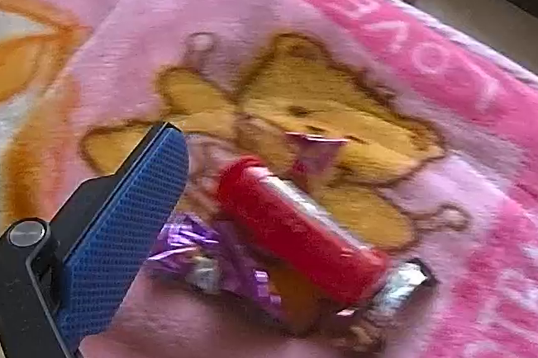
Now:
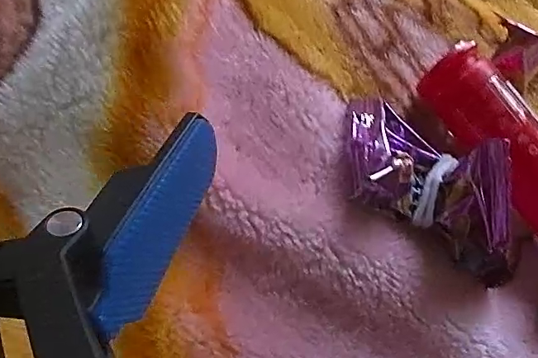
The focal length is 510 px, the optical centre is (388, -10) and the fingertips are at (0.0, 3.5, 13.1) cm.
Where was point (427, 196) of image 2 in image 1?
[214, 272]
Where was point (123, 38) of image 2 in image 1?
[7, 192]
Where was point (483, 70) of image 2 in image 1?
[253, 177]
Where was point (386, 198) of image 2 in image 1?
[176, 275]
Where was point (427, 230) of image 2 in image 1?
[219, 296]
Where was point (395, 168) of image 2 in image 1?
[172, 254]
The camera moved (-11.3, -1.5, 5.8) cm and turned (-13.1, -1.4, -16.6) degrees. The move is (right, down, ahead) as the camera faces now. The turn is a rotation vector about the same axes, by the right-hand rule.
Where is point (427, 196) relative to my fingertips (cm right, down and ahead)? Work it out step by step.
Match in image 1: (214, 272)
Lens distortion: too large to triangulate
Depth ≈ 15.4 cm
Right of the camera ≈ 1.2 cm
Down from the camera ≈ 6.6 cm
Offset = (right, down, depth) − fingertips = (1.2, 6.6, 15.4) − (0.0, 3.5, 13.1) = (1.2, 3.1, 2.3) cm
Would the fingertips close on that exact spot? no
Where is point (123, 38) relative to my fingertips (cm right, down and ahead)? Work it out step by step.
Match in image 1: (7, 192)
Lens distortion: too large to triangulate
Depth ≈ 13.6 cm
Right of the camera ≈ -7.8 cm
Down from the camera ≈ 1.4 cm
Offset = (right, down, depth) − fingertips = (-7.8, 1.4, 13.6) − (0.0, 3.5, 13.1) = (-7.8, -2.1, 0.5) cm
Would the fingertips close on that exact spot? no
